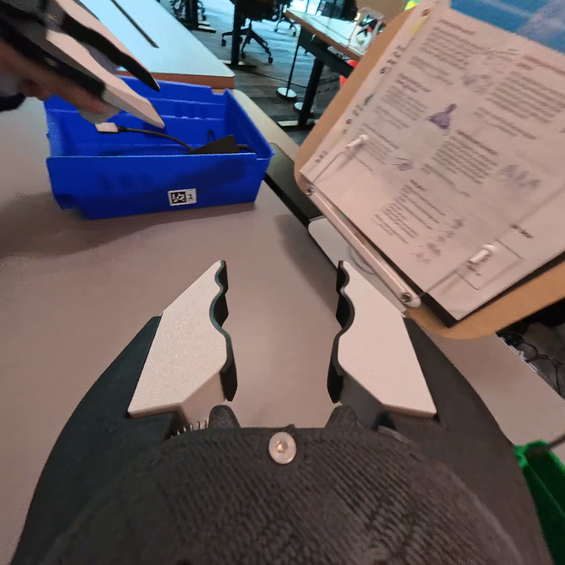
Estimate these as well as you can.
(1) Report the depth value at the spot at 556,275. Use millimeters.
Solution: Roughly 217 millimeters.
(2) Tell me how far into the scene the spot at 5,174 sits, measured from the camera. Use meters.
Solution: Somewhere near 0.345 meters.
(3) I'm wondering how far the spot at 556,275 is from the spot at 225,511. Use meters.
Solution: I get 0.317 meters.
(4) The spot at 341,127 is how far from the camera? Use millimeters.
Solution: Depth: 321 millimeters.
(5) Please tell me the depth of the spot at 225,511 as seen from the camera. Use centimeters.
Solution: 4.1 centimeters or so.
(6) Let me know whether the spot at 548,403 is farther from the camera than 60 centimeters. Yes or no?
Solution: No
